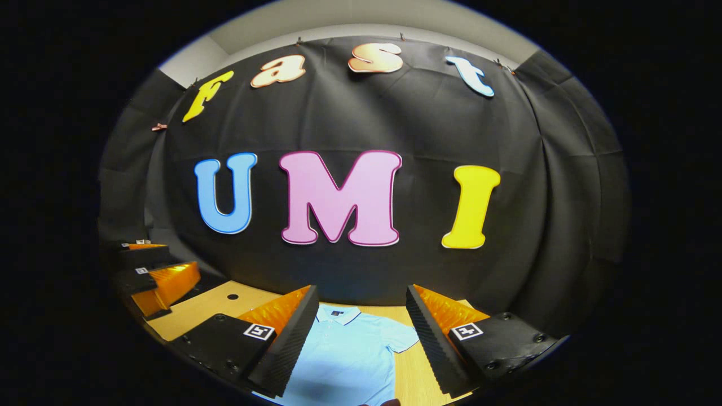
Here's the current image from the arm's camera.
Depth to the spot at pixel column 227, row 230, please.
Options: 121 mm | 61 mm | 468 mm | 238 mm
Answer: 468 mm
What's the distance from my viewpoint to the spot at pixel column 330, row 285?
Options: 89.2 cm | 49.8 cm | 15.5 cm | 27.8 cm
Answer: 49.8 cm
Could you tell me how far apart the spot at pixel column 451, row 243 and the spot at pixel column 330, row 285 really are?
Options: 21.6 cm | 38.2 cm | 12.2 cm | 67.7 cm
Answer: 38.2 cm
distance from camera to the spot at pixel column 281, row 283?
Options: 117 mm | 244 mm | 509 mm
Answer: 509 mm
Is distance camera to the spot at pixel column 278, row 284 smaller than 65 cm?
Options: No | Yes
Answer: Yes
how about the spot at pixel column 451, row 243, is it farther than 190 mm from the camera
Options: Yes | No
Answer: Yes
